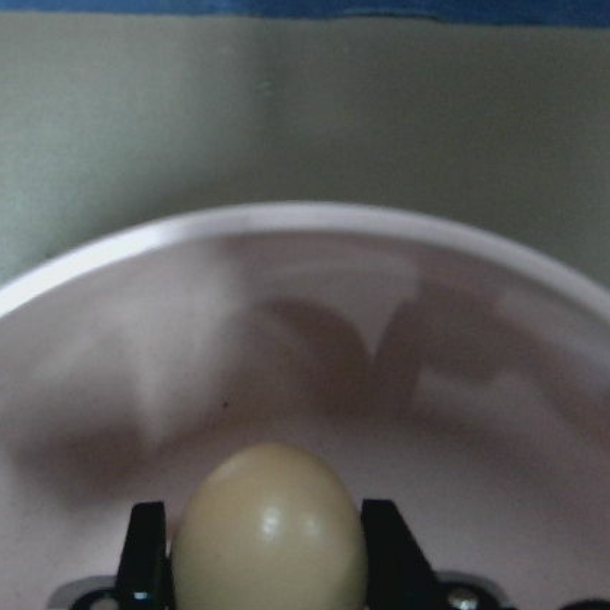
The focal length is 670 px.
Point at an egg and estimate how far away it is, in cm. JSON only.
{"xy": [268, 549], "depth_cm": 12.9}
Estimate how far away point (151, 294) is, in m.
0.14
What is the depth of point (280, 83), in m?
0.15
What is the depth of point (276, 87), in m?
0.15
